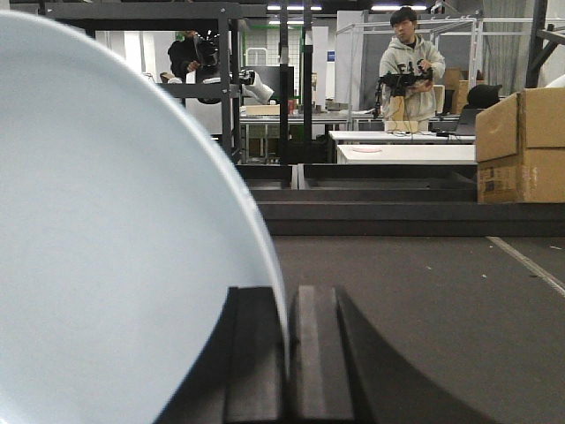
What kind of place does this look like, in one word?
Workshop

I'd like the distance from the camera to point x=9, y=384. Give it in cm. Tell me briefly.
Estimated at 15.7 centimetres.

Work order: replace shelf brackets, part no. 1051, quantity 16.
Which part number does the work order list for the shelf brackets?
The work order lists part number 1051.

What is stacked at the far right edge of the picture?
Cardboard boxes

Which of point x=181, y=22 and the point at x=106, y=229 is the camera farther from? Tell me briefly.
Point x=181, y=22 is further away.

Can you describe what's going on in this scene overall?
A large, smooth, pale rounded object fills the left side of the view, with a dark flat surface stretching out beyond it. In the background, someone in a light hoodie stands holding a dark device among black frames, white tables and bright ceiling lights.

